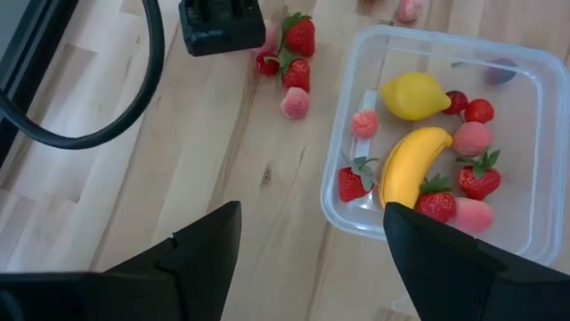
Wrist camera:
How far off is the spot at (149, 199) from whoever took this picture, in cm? Looking through the camera, the spot at (149, 199) is about 28.8 cm away.
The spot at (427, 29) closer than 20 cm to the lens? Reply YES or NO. NO
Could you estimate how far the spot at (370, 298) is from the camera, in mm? The camera is separated from the spot at (370, 298) by 260 mm.
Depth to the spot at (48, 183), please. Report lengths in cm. The z-distance from the camera to the spot at (48, 183) is 29.7 cm.
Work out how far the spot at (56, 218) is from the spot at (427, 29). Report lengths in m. The spot at (56, 218) and the spot at (427, 29) sit about 0.432 m from each other.
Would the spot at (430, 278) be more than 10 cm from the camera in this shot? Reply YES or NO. NO
